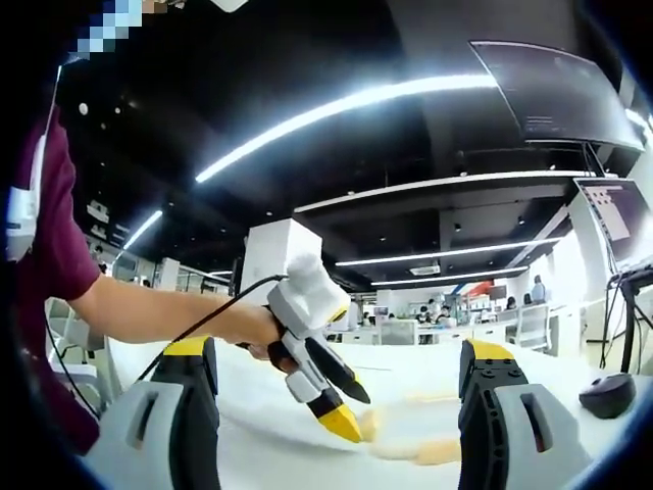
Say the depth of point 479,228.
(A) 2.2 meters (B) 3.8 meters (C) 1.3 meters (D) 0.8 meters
(B)
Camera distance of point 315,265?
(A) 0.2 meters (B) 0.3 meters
(A)
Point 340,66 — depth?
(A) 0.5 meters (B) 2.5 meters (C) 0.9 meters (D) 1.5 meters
(D)
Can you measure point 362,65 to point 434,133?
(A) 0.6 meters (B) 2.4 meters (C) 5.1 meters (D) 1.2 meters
(D)
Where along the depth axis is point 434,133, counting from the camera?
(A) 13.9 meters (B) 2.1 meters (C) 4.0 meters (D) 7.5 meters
(B)
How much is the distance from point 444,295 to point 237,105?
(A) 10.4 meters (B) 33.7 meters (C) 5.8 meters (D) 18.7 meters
(C)
